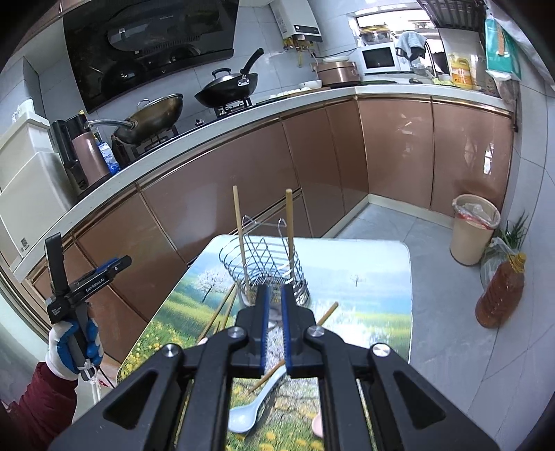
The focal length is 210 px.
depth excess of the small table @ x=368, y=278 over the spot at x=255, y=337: 33.4 cm
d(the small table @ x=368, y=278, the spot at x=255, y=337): 39.6 cm
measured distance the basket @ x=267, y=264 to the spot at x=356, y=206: 95.3 cm
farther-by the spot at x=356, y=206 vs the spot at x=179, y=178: 69.8 cm
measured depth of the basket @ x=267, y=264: 54.1 cm
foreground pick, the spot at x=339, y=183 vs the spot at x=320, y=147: the spot at x=320, y=147
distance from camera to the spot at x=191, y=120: 101.4 cm
